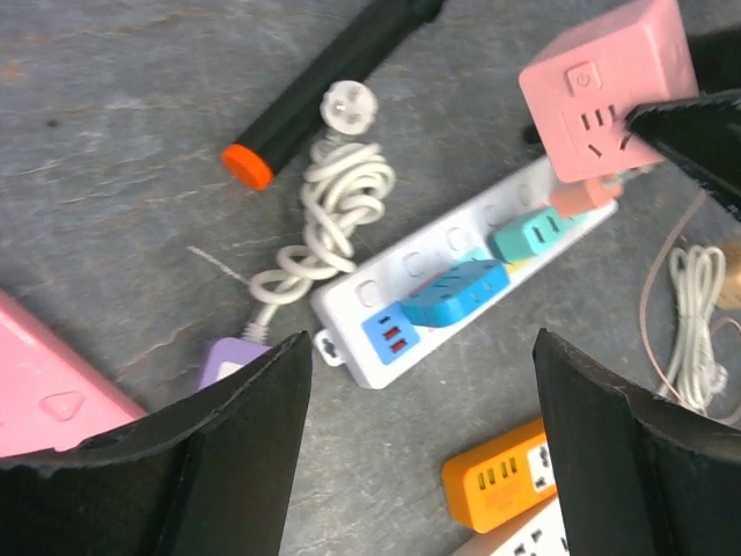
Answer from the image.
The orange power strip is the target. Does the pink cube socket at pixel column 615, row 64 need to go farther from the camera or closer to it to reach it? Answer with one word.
farther
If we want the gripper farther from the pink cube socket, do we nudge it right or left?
left
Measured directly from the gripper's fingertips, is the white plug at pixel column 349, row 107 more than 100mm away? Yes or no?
yes
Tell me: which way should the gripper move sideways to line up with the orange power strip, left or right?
right
